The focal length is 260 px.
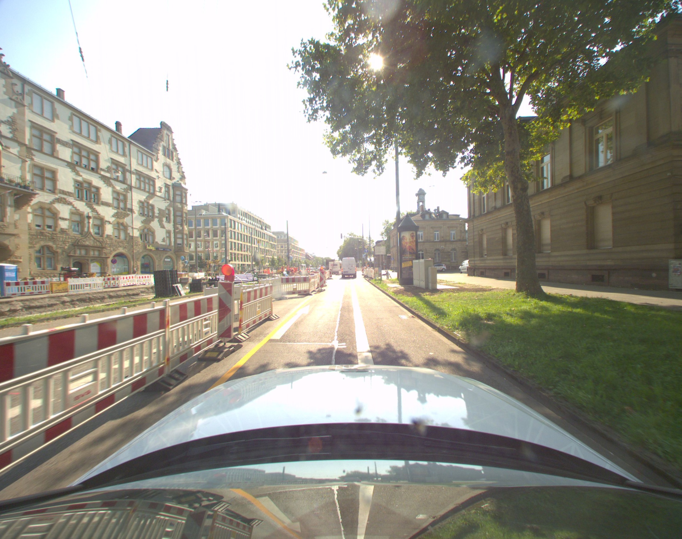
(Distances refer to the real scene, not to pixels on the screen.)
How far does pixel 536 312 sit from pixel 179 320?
7676mm

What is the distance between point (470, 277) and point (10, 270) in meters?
33.3

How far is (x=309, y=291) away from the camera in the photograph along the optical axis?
14159 mm

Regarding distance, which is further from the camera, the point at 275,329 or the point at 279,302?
the point at 279,302

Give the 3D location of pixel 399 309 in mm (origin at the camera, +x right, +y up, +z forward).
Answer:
(1904, -1468, 9112)

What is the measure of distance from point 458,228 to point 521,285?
47.1 meters

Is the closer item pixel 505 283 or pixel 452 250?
pixel 505 283

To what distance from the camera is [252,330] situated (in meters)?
4.82

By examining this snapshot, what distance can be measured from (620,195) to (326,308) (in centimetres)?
1368

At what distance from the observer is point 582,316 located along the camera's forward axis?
557 cm

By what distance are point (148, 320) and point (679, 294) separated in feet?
46.1

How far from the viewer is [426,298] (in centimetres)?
1022

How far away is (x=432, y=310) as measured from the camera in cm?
766

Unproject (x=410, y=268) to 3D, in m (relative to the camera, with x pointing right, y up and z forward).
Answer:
(4.76, -0.02, 18.84)

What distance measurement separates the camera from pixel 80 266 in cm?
2757

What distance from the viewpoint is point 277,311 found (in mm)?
8863

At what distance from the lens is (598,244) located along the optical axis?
12592mm

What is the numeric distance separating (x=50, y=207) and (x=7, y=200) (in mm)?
4347

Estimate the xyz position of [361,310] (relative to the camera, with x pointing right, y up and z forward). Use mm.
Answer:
(536, -1475, 8887)

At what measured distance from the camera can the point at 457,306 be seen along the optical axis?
8006mm

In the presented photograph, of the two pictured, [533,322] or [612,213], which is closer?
[533,322]

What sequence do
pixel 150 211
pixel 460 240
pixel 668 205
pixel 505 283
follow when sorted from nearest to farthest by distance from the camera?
pixel 668 205, pixel 505 283, pixel 150 211, pixel 460 240

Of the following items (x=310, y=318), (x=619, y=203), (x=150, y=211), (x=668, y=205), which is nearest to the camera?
(x=310, y=318)
